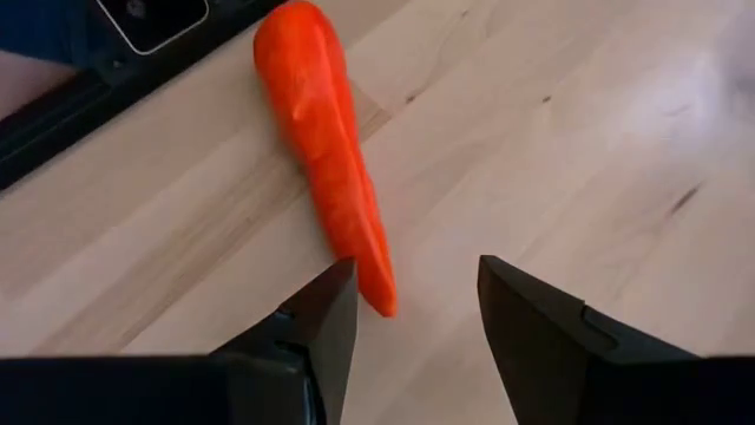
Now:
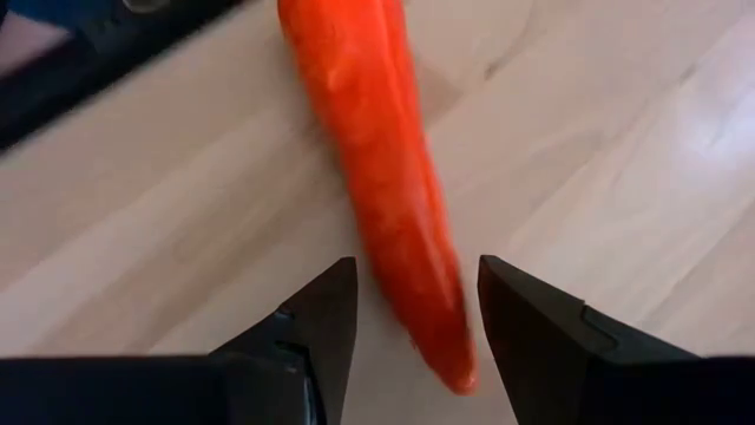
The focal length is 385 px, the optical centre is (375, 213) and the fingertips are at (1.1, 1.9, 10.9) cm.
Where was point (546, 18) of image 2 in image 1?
[451, 55]
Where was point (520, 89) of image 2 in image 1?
[432, 111]
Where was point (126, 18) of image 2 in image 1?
[132, 58]
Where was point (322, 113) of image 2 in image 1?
[289, 138]
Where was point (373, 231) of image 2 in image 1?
[327, 219]
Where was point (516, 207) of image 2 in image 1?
[429, 195]
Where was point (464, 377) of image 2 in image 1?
[388, 305]
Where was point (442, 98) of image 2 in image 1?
[376, 119]
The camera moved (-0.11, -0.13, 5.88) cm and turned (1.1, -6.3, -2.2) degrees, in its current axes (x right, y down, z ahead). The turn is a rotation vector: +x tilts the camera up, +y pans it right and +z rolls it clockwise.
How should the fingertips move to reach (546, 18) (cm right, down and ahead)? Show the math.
Match in image 1: (451, 55)
Lens distortion: small
With the camera's turn undone = (451, 55) rotated by (-1.1, 6.3, 2.2) degrees = (501, 63)
Parallax in x = 501 - 546 = -45 px
Pixels from centre = 501 - 375 = 126 px
Depth = (focal length * move right - pixels from centre * move ahead) / parallax = (385 * (-0.11) - 126 * 5.88) / (-45) = (-42.35 - 740.88) / (-45) = -783.23 / (-45) = 17.4 cm
Right of the camera = (x - centre x) * depth / focal length = (546 - 375) * 17.4 / 385 = 7.7 cm
Down from the camera = (y - centre y) * depth / focal length = (18 - 213) * 17.4 / 385 = -8.8 cm
Offset = (right, down, depth) - fingertips = (7.7, -8.8, 17.4) - (1.1, 1.9, 10.9) = (6.6, -10.7, 6.5) cm
Between the fingers? no
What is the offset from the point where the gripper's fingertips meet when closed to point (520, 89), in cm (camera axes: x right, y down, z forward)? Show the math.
Match in image 1: (432, 111)
Lens distortion: small
With the camera's turn undone = (432, 111) rotated by (-1.1, 6.3, 2.2) degrees = (480, 120)
Parallax in x = 480 - 520 = -40 px
Pixels from centre = 480 - 375 = 105 px
Depth = (focal length * move right - pixels from centre * move ahead) / parallax = (385 * (-0.11) - 105 * 5.88) / (-40) = (-42.35 - 617.4) / (-40) = -659.75 / (-40) = 16.5 cm
Right of the camera = (x - centre x) * depth / focal length = (520 - 375) * 16.5 / 385 = 6.2 cm
Down from the camera = (y - centre y) * depth / focal length = (89 - 213) * 16.5 / 385 = -5.3 cm
Offset = (right, down, depth) - fingertips = (6.2, -5.3, 16.5) - (1.1, 1.9, 10.9) = (5.1, -7.2, 5.6) cm
Between the fingers? no
